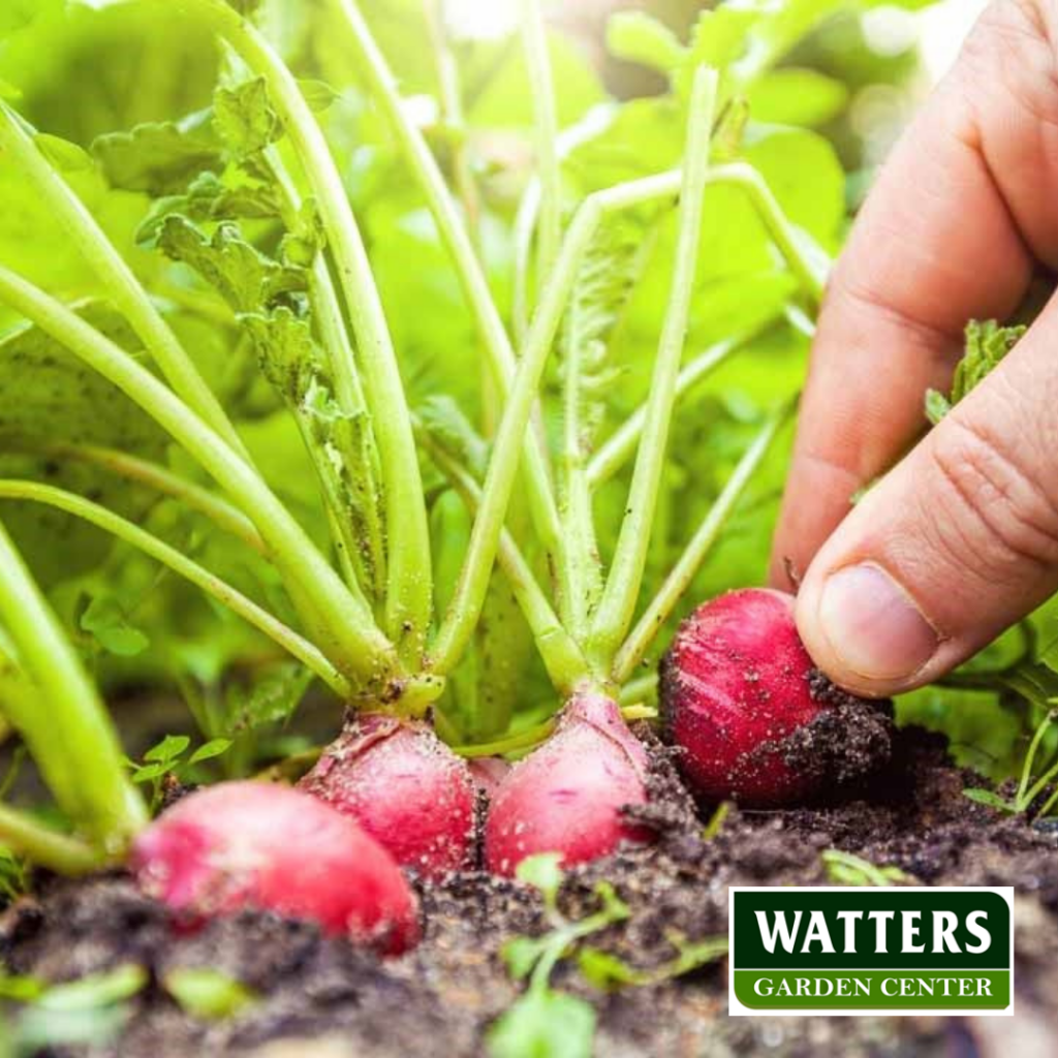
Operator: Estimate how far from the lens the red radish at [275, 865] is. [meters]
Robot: 0.193 m
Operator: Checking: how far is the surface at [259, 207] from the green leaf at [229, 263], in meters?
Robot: 0.016 m
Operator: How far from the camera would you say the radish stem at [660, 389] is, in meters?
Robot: 0.251 m
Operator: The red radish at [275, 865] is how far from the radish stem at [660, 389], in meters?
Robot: 0.089 m
